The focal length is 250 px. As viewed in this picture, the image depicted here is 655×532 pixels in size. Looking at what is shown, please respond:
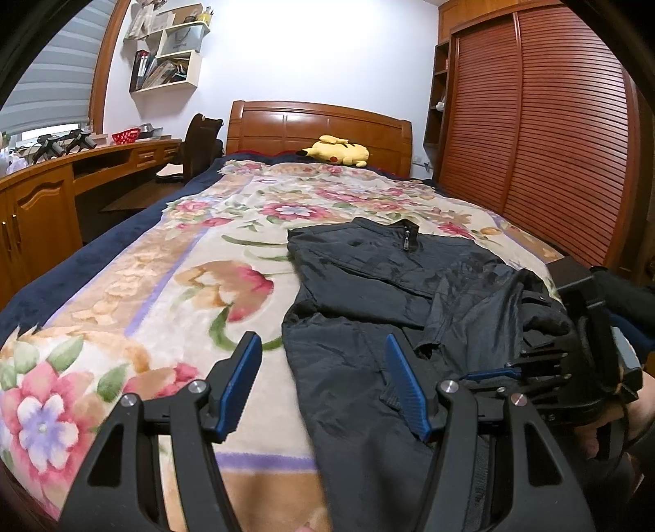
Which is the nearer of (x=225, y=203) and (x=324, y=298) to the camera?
(x=324, y=298)

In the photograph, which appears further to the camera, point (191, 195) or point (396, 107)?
point (396, 107)

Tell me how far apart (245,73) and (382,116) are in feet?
3.87

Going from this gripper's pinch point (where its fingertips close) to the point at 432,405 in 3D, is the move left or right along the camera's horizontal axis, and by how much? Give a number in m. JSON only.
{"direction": "right", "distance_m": 0.034}

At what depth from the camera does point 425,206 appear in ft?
3.50

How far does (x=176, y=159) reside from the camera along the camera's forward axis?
152.3cm

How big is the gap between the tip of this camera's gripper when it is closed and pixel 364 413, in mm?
91

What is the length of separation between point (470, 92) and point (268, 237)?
1702mm

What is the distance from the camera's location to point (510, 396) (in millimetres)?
61

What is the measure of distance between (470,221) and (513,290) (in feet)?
2.02

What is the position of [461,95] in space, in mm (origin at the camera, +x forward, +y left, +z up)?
(1261, -956, 1244)

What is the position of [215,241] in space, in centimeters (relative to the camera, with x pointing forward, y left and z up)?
(48.0, 22.7, 6.3)

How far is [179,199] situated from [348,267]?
2.236ft

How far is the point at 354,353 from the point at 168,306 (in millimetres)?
247

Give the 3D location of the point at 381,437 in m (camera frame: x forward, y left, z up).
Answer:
(0.147, -0.039, -0.117)

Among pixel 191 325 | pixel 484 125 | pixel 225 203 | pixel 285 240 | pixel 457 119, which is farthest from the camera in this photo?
pixel 457 119

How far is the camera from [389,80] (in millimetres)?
1633

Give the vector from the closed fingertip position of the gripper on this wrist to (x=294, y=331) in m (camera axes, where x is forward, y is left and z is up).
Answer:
(0.147, 0.036, -0.032)

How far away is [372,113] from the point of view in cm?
173.5

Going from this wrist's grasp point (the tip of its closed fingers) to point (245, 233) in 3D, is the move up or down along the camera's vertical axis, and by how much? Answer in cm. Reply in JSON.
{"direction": "up", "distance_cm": 12.0}

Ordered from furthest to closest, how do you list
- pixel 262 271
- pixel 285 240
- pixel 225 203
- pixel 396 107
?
pixel 396 107 > pixel 225 203 > pixel 285 240 > pixel 262 271

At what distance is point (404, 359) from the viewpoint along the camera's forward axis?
9.4 centimetres

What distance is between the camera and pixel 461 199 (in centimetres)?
144.2

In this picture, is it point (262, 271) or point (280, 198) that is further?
point (280, 198)

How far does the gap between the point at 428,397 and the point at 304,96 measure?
84.08 inches

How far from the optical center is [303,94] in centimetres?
163.0

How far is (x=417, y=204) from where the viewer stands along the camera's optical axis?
1096 mm
